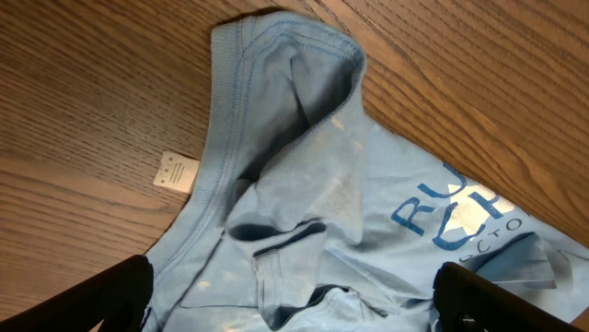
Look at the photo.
### Tell me the distance from the viewpoint to the spot at x=379, y=301. [m] Answer in JSON.
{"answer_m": 0.280}

### Quick one: depth of the spot at x=345, y=32 (m)? Answer in JSON.
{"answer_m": 0.166}

### How far is the spot at x=387, y=313 from where the picture was taken (m)? Answer in JSON.
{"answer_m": 0.295}

### How far away does the spot at x=432, y=202 sit from the point where this was shot (m)? Answer in JSON.
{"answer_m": 0.240}

